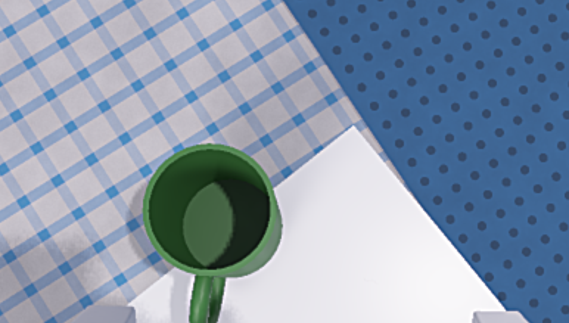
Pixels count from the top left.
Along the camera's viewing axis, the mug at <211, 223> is 41.9 cm out.
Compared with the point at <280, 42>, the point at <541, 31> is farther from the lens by 69.2 cm.
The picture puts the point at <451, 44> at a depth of 113.8 cm.
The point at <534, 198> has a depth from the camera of 108.2 cm.
